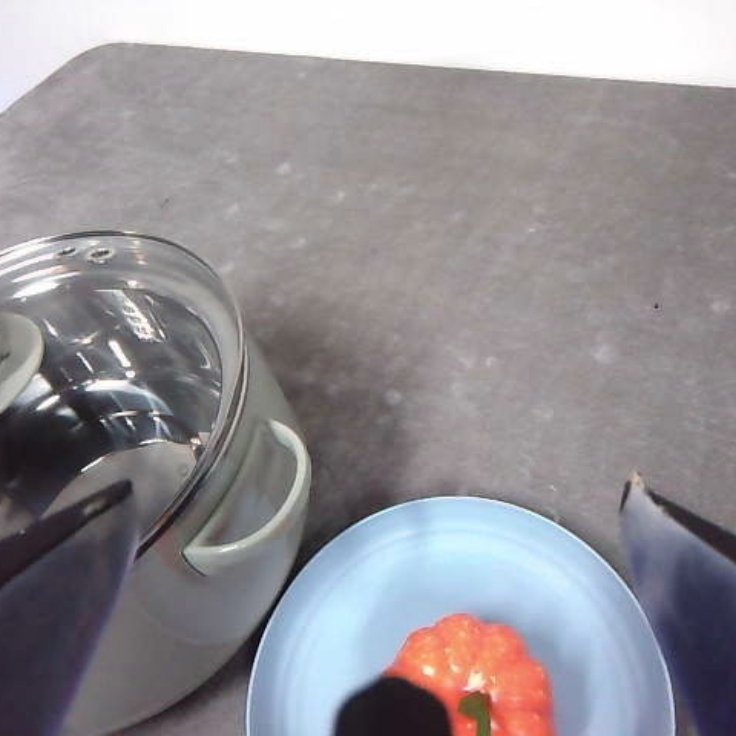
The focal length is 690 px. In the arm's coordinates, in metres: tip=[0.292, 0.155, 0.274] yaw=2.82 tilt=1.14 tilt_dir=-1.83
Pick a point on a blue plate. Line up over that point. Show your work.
Blue plate: pixel (422, 560)
Spot straight below the gripper: below the picture
Offset right in the picture: about -0.007 m
Offset up in the picture: about 0.118 m
Picture right, in the arm's axes = (cos(yaw), sin(yaw)) = (cos(2.82), sin(2.82)) = (-0.949, 0.316)
Picture up, in the arm's axes = (-sin(yaw), cos(yaw)) = (-0.316, -0.949)
Move = offset right * picture right + offset up * picture up = -0.007 * (-0.949, 0.316) + 0.118 * (-0.316, -0.949) = (-0.031, -0.114) m
Target = tip + move = (0.292, 0.155) + (-0.031, -0.114) = (0.261, 0.041) m
Length of the move = sqrt((-0.031)^2 + (-0.114)^2) = 0.118 m
Lined up to begin with (within 0.02 m)? 0.118 >= 0.02, so no
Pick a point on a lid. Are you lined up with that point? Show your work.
Lid: pixel (95, 344)
Spot straight below the gripper: below the picture
Offset right in the picture: about -0.199 m
Offset up in the picture: about 0.233 m
Picture right, in the arm's axes = (cos(yaw), sin(yaw)) = (cos(2.82), sin(2.82)) = (-0.949, 0.316)
Picture up, in the arm's axes = (-sin(yaw), cos(yaw)) = (-0.316, -0.949)
Move = offset right * picture right + offset up * picture up = -0.199 * (-0.949, 0.316) + 0.233 * (-0.316, -0.949) = (0.115, -0.284) m
Target = tip + move = (0.292, 0.155) + (0.115, -0.284) = (0.407, -0.129) m
Length of the move = sqrt(0.115^2 + (-0.284)^2) = 0.306 m
Lined up (within 0.02 m)? 0.306 >= 0.02, so no
